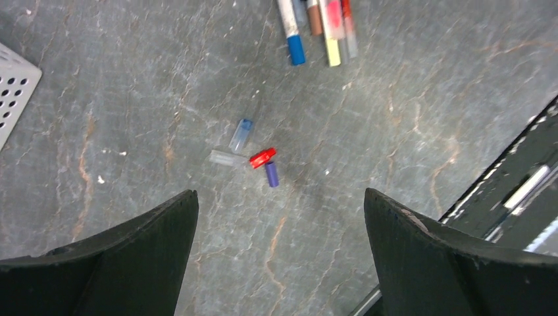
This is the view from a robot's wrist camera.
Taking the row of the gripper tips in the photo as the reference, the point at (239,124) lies above it.
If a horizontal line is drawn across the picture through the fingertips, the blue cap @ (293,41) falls above it.
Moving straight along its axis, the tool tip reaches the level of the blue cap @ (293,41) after 8.8 inches.
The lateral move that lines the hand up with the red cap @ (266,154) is 0.7 inches left.
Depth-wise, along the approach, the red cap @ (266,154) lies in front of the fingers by 5.7 inches.
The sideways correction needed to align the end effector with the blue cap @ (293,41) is 0.6 inches right.
